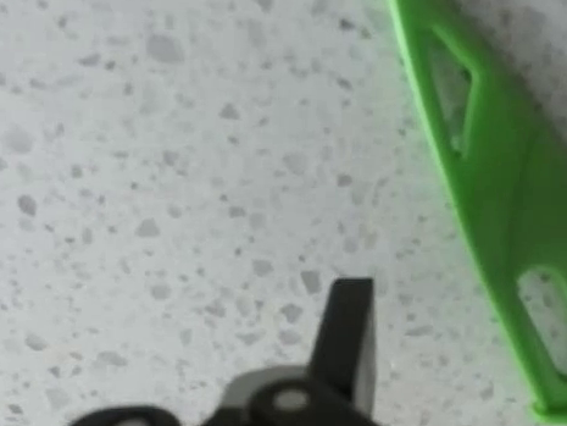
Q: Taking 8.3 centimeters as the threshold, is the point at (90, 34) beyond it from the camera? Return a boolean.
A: True
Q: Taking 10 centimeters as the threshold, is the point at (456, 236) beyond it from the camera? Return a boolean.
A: True
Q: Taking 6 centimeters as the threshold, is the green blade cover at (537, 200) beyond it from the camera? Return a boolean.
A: True
